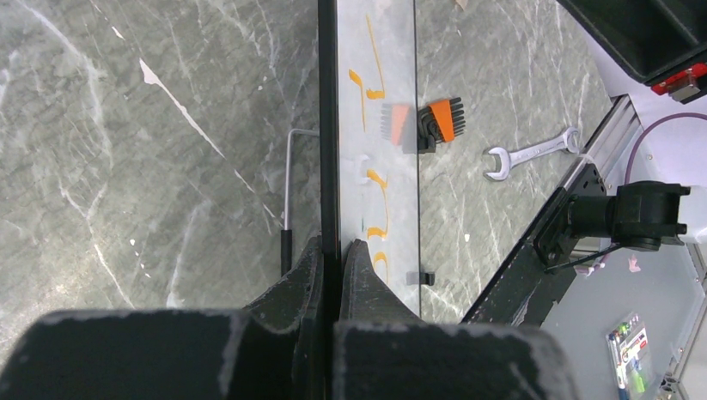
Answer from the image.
The spot at (x=652, y=212) is how far from the camera?
A) 13.5 centimeters
B) 45.4 centimeters
C) 83.3 centimeters
D) 24.8 centimeters
Answer:
B
What's the z-distance of the spot at (x=453, y=191) from the camera?
A) 22.4 centimeters
B) 10.8 centimeters
C) 96.4 centimeters
D) 46.5 centimeters
Answer:
D
Determine whether the spot at (x=230, y=179) is positioned at a distance of less than 10 centimeters from the camera.
A) No
B) Yes
Answer:
A
Next: the spot at (x=282, y=203) or the spot at (x=654, y=227), which is closer to the camera?
A) the spot at (x=282, y=203)
B) the spot at (x=654, y=227)
Answer:
A
Along the viewing direction, how far away is the spot at (x=474, y=79)?
A) 49.0 centimeters
B) 18.7 centimeters
C) 11.5 centimeters
D) 30.2 centimeters
Answer:
A
Does the spot at (x=518, y=192) fall at a range of less than 30 centimeters from the camera?
A) No
B) Yes
Answer:
A
